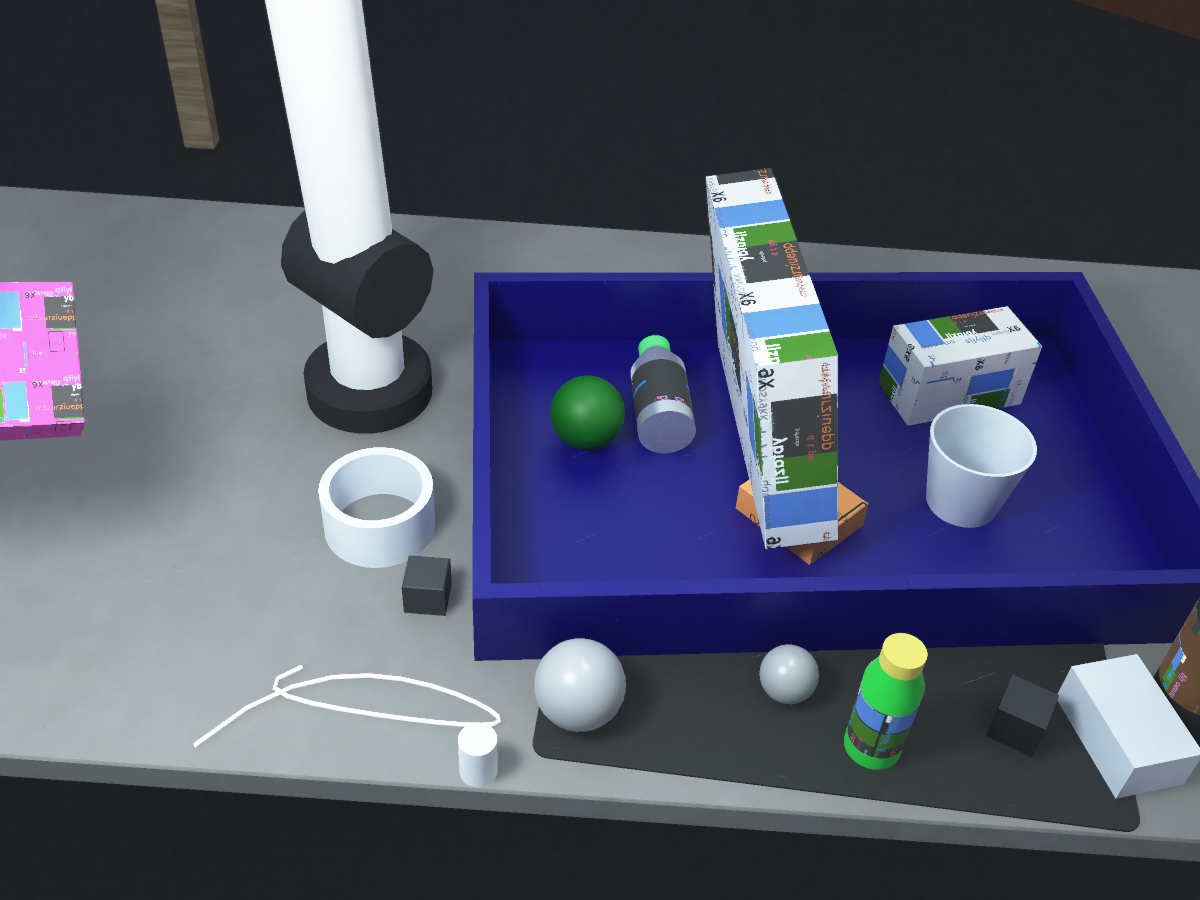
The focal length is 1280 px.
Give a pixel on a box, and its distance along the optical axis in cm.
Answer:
(958, 363), 116.1 cm

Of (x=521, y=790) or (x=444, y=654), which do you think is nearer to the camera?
(x=521, y=790)

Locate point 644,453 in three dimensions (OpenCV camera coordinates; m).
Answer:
(0.040, 0.003, 1.157)

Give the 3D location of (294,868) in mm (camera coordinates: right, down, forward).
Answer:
(-369, 505, 1547)

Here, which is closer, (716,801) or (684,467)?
(716,801)

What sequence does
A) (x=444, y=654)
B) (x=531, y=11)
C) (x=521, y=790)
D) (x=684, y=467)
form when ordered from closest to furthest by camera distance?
(x=521, y=790) → (x=444, y=654) → (x=684, y=467) → (x=531, y=11)

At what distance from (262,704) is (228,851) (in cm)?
70.9

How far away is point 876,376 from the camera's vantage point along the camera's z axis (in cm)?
125.1

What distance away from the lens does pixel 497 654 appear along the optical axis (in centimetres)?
98.3

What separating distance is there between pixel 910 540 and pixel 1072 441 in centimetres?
22.0

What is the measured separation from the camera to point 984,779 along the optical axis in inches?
36.62

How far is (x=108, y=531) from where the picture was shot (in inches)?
41.87

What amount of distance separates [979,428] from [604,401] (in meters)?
0.329

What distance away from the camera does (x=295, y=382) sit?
1.209 metres

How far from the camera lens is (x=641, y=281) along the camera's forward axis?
1225 mm

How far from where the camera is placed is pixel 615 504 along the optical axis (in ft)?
3.641

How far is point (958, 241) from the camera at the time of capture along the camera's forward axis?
258.6 cm

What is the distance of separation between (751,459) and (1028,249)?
1.738 meters
